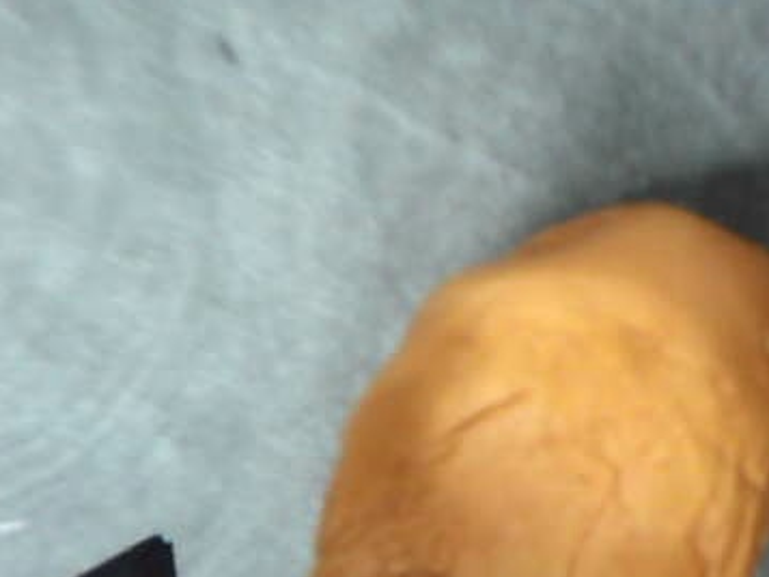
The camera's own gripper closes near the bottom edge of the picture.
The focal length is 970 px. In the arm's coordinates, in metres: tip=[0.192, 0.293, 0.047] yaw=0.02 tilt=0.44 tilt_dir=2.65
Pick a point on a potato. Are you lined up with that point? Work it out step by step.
Potato: pixel (576, 442)
Going straight down, the gripper lands at: (522, 566)
Gap right in the picture ≈ 0.013 m
Gap up in the picture ≈ 0.023 m
Picture right, in the arm's axes = (cos(yaw), sin(yaw)) = (cos(0.02), sin(0.02)) = (1.000, 0.020)
Picture up, in the arm's axes = (-sin(yaw), cos(yaw)) = (-0.020, 1.000)
Move = gap right · picture right + gap up · picture up = 0.013 · (1.000, 0.020) + 0.023 · (-0.020, 1.000) = (0.013, 0.023) m
Goal = tip + move = (0.192, 0.293) + (0.013, 0.023) = (0.205, 0.316) m
Distance to move = √(0.013² + 0.023²) = 0.026 m
Lined up (within 0.02 m)? 0.026 ≥ 0.02, so no
